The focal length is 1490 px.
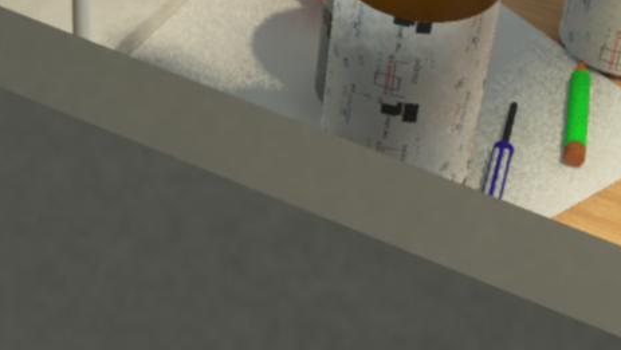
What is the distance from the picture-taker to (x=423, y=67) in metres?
0.667

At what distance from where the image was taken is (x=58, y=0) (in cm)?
86.8

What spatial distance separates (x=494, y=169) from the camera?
793 mm

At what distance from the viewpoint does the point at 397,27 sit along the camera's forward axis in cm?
65.5

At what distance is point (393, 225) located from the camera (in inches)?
9.76

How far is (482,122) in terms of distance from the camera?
0.841 meters

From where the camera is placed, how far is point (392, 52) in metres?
0.664

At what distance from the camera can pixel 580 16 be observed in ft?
2.859

